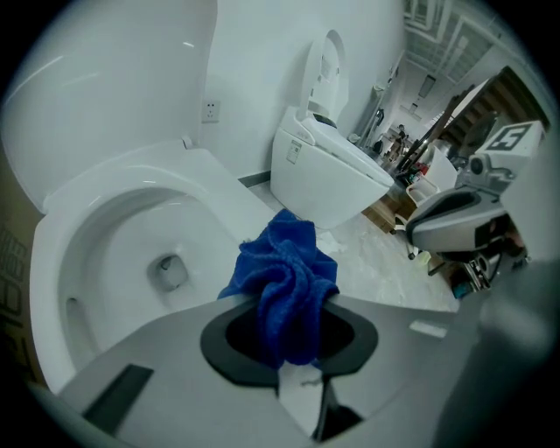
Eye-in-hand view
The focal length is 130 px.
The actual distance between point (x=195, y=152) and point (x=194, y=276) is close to 0.258 m.
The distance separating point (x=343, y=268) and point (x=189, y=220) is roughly 0.716 m.
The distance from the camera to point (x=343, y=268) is 0.658 m.
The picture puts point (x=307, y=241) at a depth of 0.111 m.
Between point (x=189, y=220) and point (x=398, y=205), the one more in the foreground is point (x=189, y=220).
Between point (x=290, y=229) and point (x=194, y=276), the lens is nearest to point (x=290, y=229).
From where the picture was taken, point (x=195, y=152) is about 0.200 m away.
